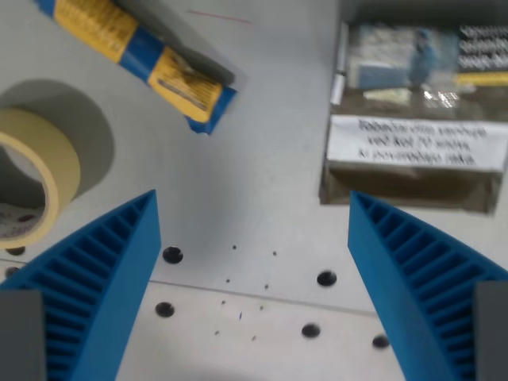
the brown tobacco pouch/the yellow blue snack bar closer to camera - the yellow blue snack bar
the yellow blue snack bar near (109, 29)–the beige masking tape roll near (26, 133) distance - 0.096 m
